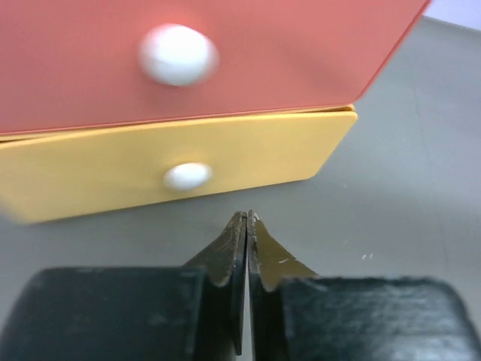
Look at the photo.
[request] State the distance between the gripper fingertips and the yellow drawer at (76, 173). Give it in m. Just the number.
[reply] 0.084
[request] sideways move needed to align with the white knob at (177, 56) in m? Just the number. Count right as positive.
[reply] -0.022
[request] What is the projected distance from the fingertips to the white knob at (177, 56) along the approach direction in m? Just the number.
[reply] 0.009
